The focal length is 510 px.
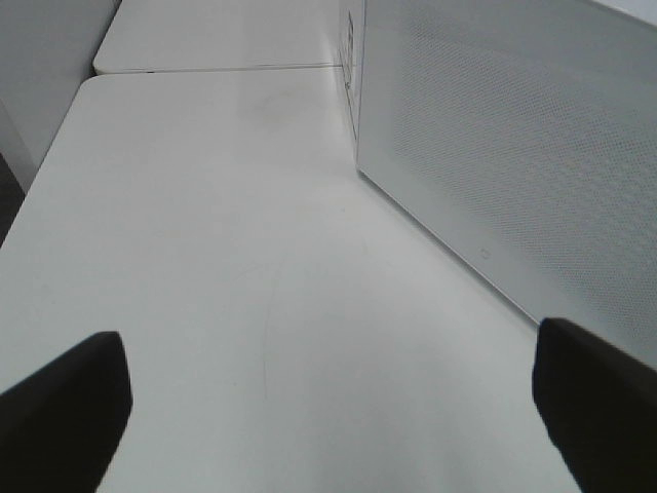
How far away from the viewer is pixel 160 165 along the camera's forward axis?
57.4 cm

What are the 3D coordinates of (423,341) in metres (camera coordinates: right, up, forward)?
(0.079, -0.096, 0.416)

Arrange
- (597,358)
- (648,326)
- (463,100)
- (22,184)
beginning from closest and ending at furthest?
1. (597,358)
2. (648,326)
3. (463,100)
4. (22,184)

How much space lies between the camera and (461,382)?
1.282 feet

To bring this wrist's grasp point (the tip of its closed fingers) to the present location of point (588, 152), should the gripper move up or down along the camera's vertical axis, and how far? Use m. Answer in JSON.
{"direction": "up", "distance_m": 0.076}

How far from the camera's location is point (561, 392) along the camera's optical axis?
0.357ft

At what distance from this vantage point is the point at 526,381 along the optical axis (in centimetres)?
39.1

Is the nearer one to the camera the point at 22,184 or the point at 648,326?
the point at 648,326

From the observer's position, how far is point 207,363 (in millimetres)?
405

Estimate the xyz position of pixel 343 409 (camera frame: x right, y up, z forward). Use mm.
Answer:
(12, -137, 377)

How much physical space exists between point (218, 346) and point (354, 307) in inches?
4.68

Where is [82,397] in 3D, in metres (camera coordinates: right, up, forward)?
(-0.047, -0.034, 0.100)

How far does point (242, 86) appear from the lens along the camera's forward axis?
685 millimetres

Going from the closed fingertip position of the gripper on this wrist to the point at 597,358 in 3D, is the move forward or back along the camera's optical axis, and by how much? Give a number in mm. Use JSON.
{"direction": "back", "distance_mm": 24}

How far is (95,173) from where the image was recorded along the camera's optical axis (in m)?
0.567

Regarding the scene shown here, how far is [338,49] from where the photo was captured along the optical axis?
74.6 centimetres

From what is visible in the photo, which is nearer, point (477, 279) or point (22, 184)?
point (477, 279)

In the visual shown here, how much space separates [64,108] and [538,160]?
0.569 meters

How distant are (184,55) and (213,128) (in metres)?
0.189

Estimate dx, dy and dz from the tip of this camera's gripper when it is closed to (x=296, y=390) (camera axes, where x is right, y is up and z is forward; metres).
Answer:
(-0.023, -0.095, 0.267)

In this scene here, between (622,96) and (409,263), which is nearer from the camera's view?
(622,96)

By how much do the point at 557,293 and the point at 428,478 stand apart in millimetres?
164

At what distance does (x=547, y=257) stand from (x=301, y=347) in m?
0.202

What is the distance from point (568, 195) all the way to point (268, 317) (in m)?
0.251

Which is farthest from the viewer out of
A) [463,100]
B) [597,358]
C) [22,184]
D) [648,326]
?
[22,184]

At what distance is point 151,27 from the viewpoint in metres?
0.803

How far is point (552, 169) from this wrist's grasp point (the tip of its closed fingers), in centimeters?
27.5
